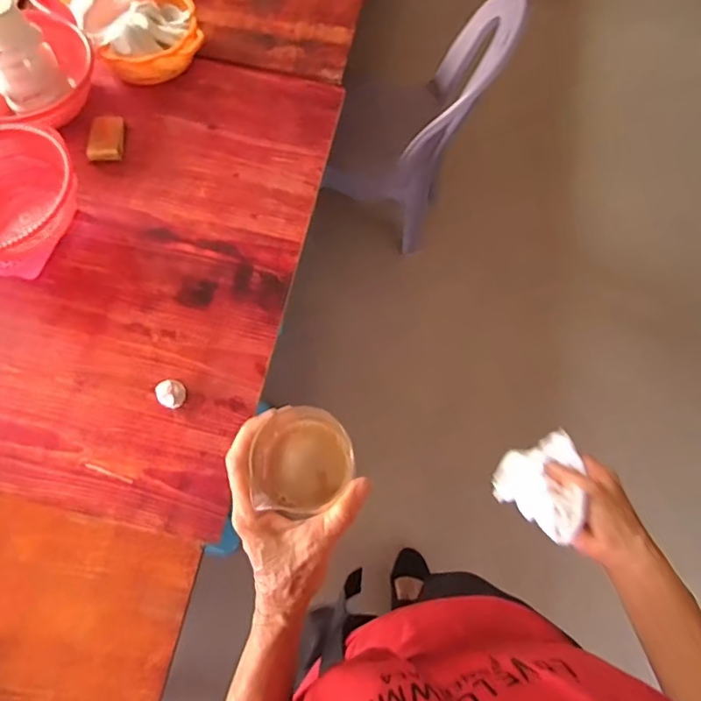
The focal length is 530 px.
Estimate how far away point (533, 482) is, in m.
0.517
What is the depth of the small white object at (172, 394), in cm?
84.4
